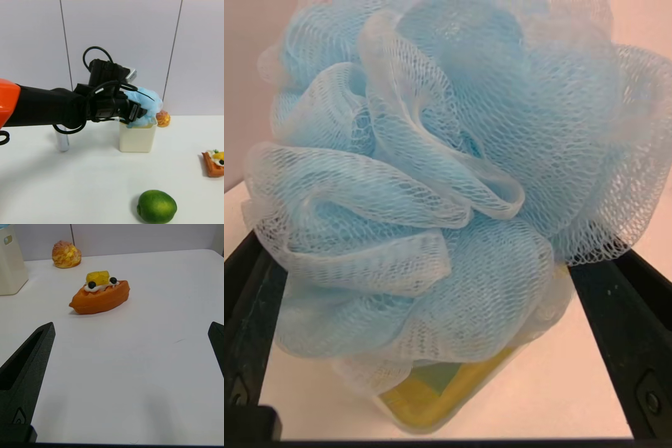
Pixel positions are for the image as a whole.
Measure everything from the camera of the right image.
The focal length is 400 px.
Say whether the surface at (665, 252) is located less than 50 centimetres from the camera that shot this. (yes/no) Yes.
Say whether the surface at (488, 415) is located less than 50 centimetres from the camera that shot this. (yes/no) Yes.
Say whether the surface at (233, 178) is located less than 39 centimetres from the camera that shot this. (yes/no) Yes.
Say whether the surface at (304, 372) is located less than 10 centimetres from the camera that shot this. (yes/no) No.
Say whether the surface at (283, 392) is located less than 60 centimetres from the camera that shot this. (yes/no) Yes.
Say whether the surface at (384, 419) is located less than 50 centimetres from the camera that shot this. (yes/no) Yes.
